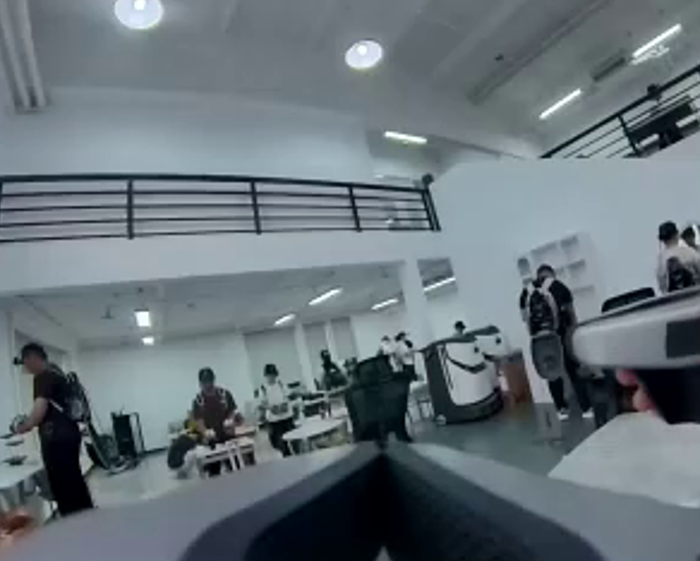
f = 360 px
Query: Compare the depth of the spot at pixel (559, 250) and the spot at pixel (634, 125). Which is farther?
Result: The spot at pixel (634, 125)
Query: Which is further into the scene, the spot at pixel (607, 92) or the spot at pixel (492, 20)?
Result: The spot at pixel (607, 92)
Query: Verify: the spot at pixel (418, 77) has smaller depth from the camera than the spot at pixel (264, 341).
Result: Yes
